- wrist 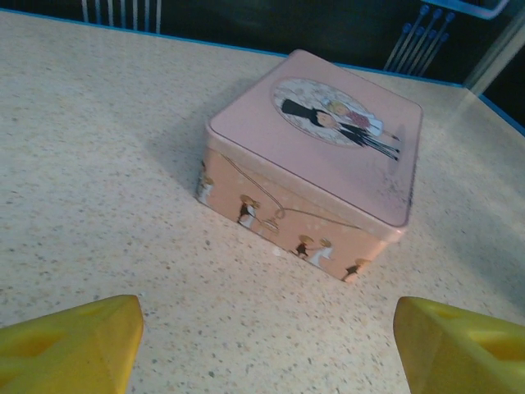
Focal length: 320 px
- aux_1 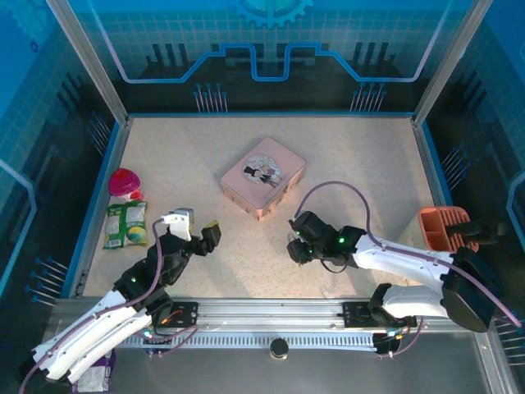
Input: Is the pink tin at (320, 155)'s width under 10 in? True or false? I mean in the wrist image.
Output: true
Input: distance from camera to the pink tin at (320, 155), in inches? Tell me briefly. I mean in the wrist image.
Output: Its depth is about 10.5 in.
